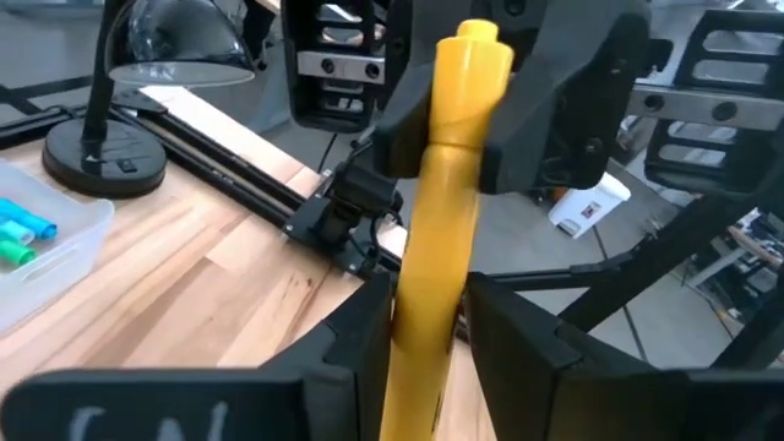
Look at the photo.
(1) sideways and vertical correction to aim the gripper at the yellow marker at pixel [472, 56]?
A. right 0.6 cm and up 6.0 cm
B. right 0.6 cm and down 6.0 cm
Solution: A
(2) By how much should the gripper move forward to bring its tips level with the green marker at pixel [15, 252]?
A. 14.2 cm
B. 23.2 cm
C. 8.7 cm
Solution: B
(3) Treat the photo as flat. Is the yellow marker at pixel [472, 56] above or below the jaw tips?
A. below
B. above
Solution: B
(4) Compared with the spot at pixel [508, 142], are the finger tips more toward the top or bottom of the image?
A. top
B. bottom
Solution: B
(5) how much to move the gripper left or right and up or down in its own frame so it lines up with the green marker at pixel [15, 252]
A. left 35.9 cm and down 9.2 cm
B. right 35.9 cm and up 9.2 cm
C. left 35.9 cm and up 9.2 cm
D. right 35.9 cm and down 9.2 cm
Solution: A
